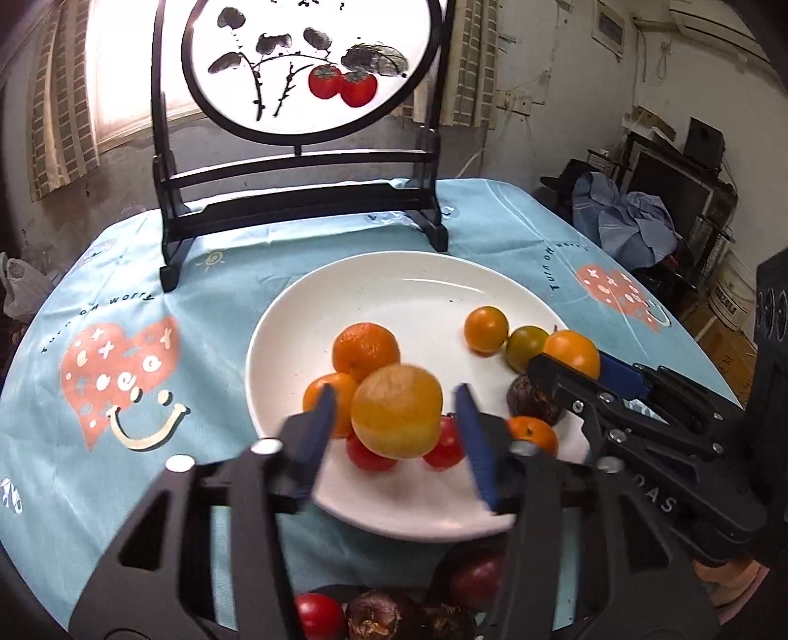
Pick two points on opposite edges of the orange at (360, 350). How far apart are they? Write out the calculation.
True size ≈ 4.3 cm
Opposite edges: (333, 365), (392, 334)
Apparent size = √((392 - 333)² + (365 - 334)²) = 67 px
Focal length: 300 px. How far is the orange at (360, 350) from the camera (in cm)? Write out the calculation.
Distance = focal length × true size / apparent size = 300 × 4.3 / 67 = 19.3 cm
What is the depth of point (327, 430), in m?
0.090
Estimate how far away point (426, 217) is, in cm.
39.7
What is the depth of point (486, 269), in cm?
29.1
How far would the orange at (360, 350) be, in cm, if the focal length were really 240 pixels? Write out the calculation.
Distance = focal length × true size / apparent size = 240 × 4.3 / 67 = 15.4 cm
